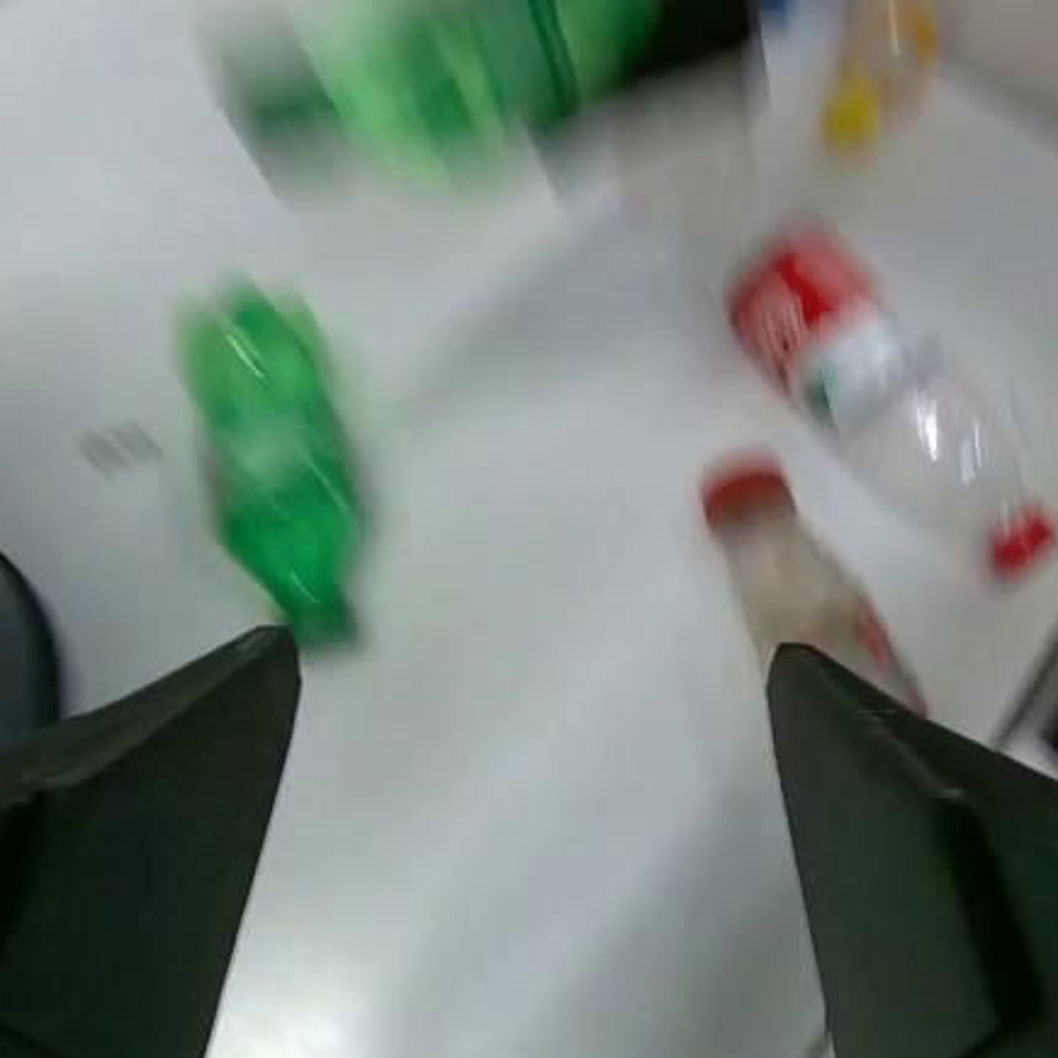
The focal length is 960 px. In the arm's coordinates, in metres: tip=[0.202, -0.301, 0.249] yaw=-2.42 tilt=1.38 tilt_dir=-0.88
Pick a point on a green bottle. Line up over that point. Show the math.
Green bottle: pixel (256, 351)
Spot straight below the gripper: (460, 900)
Offset right in the picture ≈ -0.100 m
Offset up in the picture ≈ 0.207 m
Picture right, in the arm's axes = (cos(yaw), sin(yaw)) = (cos(-2.42), sin(-2.42)) = (-0.751, -0.661)
Picture up, in the arm's axes = (-sin(yaw), cos(yaw)) = (0.661, -0.751)
Move = offset right · picture right + offset up · picture up = -0.100 · (-0.751, -0.661) + 0.207 · (0.661, -0.751) = (0.212, -0.089) m
Target = tip + move = (0.202, -0.301) + (0.212, -0.089) = (0.414, -0.390) m
Length of the move = √(0.212² + (-0.089)²) = 0.230 m
Lined up already (within 0.02 m)? 0.230 ≥ 0.02, so no
